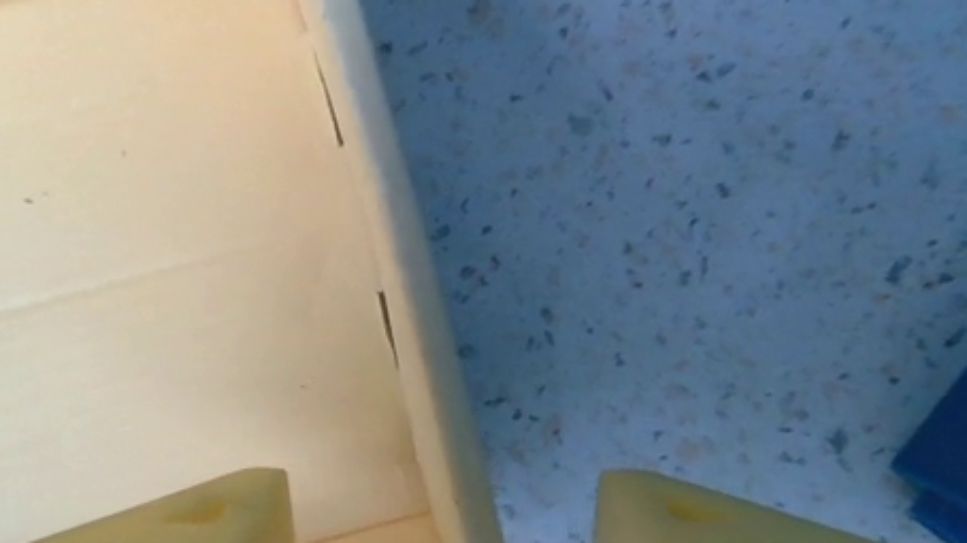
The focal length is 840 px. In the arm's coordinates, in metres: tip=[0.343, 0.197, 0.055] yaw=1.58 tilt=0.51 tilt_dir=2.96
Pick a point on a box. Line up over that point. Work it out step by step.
Box: at (24, 214)
Where the gripper would land: (414, 421)
Gap right in the image ≈ -0.063 m
Gap up in the image ≈ 0.035 m
Image right, in the arm's axes = (cos(yaw), sin(yaw)) = (cos(1.58), sin(1.58)) = (-0.009, 1.000)
Image up, in the arm's axes = (-sin(yaw), cos(yaw)) = (-1.000, -0.009)
Move = gap right · image right + gap up · image up = -0.063 · (-0.009, 1.000) + 0.035 · (-1.000, -0.009) = (-0.034, -0.063) m
Target = tip + move = (0.343, 0.197) + (-0.034, -0.063) = (0.309, 0.134) m
Distance to move = √((-0.034)² + (-0.063)²) = 0.072 m
Already lined up (within 0.02 m)? 0.072 ≥ 0.02, so no
